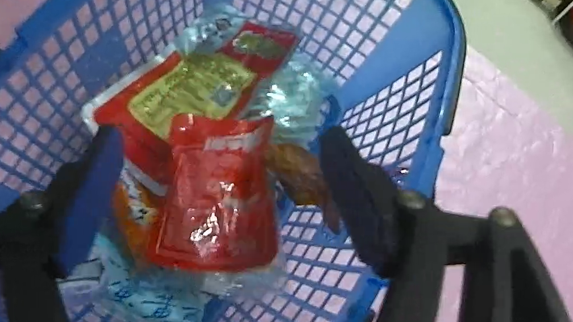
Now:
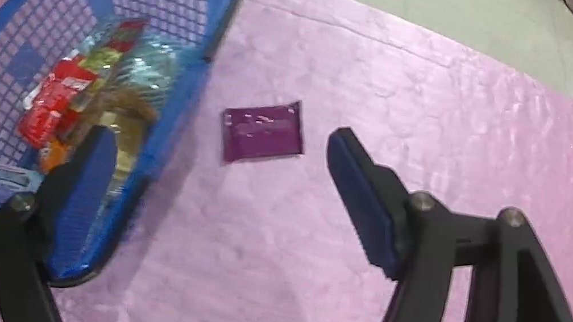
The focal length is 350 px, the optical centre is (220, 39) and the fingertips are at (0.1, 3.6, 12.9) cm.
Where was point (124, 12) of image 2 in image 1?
[246, 8]
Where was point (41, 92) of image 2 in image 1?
[111, 103]
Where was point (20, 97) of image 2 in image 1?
[81, 106]
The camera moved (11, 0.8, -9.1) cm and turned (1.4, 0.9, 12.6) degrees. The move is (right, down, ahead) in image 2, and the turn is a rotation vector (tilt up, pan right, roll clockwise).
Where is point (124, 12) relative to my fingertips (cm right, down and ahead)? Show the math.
In image 1: (246, 8)
Lens distortion: small
Without the rotation = (246, 8) rotated by (-1.4, -0.9, -12.6) degrees = (234, 12)
Disparity in x = 234 - 124 = 110 px
Pixels from centre = 234 - 220 = 14 px
Depth = (focal length × move right - pixels from centre × move ahead) / disparity = (350 × 11 - 14 × (-9.1)) / 110 = (3850 - (-127.4)) / 110 = 3977.4 / 110 = 36.2 cm
Right of the camera ≈ -10.3 cm
Down from the camera ≈ -2.9 cm
From the fingertips = (right, down, depth) - fingertips = (-10.3, -2.9, 36.2) - (0.1, 3.6, 12.9) = (-10.4, -6.5, 23.3) cm
Is that point where the fingertips would close? no
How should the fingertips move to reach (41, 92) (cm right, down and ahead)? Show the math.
In image 1: (111, 103)
Lens distortion: too large to triangulate
Depth ≈ 28.5 cm
Right of the camera ≈ -16.3 cm
Down from the camera ≈ 4.9 cm
From the fingertips = (right, down, depth) - fingertips = (-16.3, 4.9, 28.5) - (0.1, 3.6, 12.9) = (-16.4, 1.3, 15.6) cm
Is that point where the fingertips would close? no
